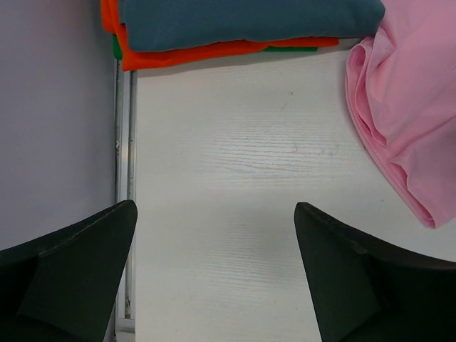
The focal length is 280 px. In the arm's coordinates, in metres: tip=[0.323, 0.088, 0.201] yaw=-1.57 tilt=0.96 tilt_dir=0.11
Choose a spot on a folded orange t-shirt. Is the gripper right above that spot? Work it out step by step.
Folded orange t-shirt: pixel (185, 53)
Going straight down, the gripper lands at: (244, 200)
Error right in the image: about -0.063 m
Error up in the image: about 0.165 m
Image right, in the arm's axes = (cos(yaw), sin(yaw)) = (cos(-1.57), sin(-1.57)) = (0.001, -1.000)
Image up, in the arm's axes = (-sin(yaw), cos(yaw)) = (1.000, 0.001)
Move = error right * image right + error up * image up = -0.063 * (0.001, -1.000) + 0.165 * (1.000, 0.001) = (0.165, 0.063) m
Target = tip + move = (0.323, 0.088) + (0.165, 0.063) = (0.488, 0.151) m
Distance to move = sqrt(0.165^2 + 0.063^2) = 0.177 m
Lined up (within 0.02 m)? 0.177 >= 0.02, so no
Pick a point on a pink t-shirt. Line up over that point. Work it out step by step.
Pink t-shirt: pixel (406, 107)
Going straight down, the gripper lands at: (244, 200)
Error right in the image: about 0.180 m
Error up in the image: about 0.104 m
Image right, in the arm's axes = (cos(yaw), sin(yaw)) = (cos(-1.57), sin(-1.57)) = (0.001, -1.000)
Image up, in the arm's axes = (-sin(yaw), cos(yaw)) = (1.000, 0.001)
Move = error right * image right + error up * image up = 0.180 * (0.001, -1.000) + 0.104 * (1.000, 0.001) = (0.104, -0.180) m
Target = tip + move = (0.323, 0.088) + (0.104, -0.180) = (0.427, -0.092) m
Distance to move = sqrt(0.104^2 + (-0.180)^2) = 0.208 m
Lined up already (within 0.02 m)? 0.208 >= 0.02, so no
